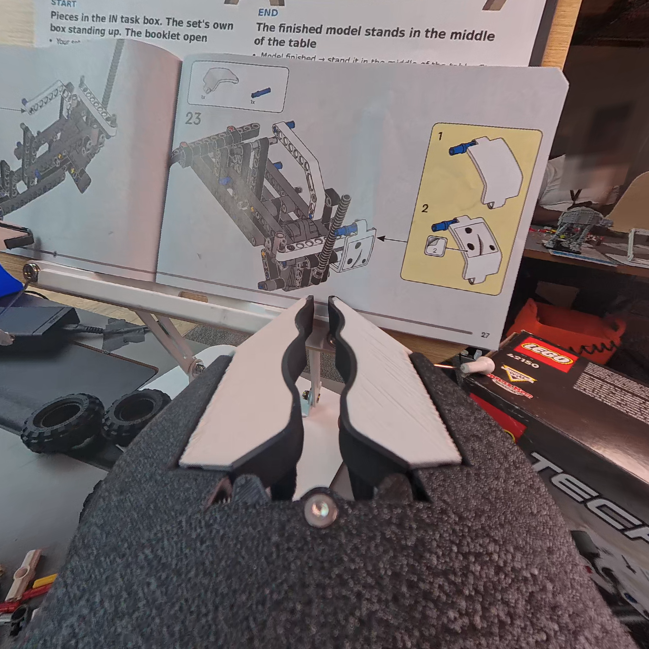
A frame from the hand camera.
- From where this photo was taken, how far away is the spot at pixel <60, 290>?
- about 17.0 centimetres
- From where this photo was taken, how far away is the spot at pixel <574, 243>?
- about 123.2 centimetres
- From where this photo was taken, how far away is the spot at pixel <3, 501>?
- about 20.9 centimetres
- From where this photo was taken, how far away is the spot at pixel <595, 566>?
- about 13.2 centimetres
- From where this photo was taken, how far away is the spot at pixel <321, 31>?
- about 14.7 centimetres
- From where this photo was taken, how far away is the spot at pixel <637, 640>?
- about 12.6 centimetres
